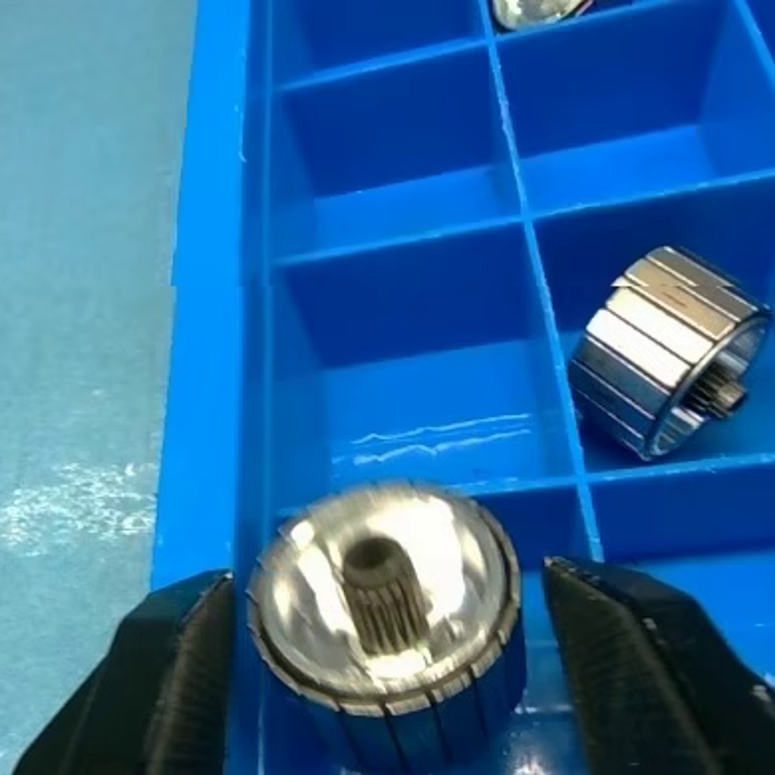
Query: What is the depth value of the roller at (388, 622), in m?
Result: 0.101 metres.
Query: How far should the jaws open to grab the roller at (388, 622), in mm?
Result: 35 millimetres.
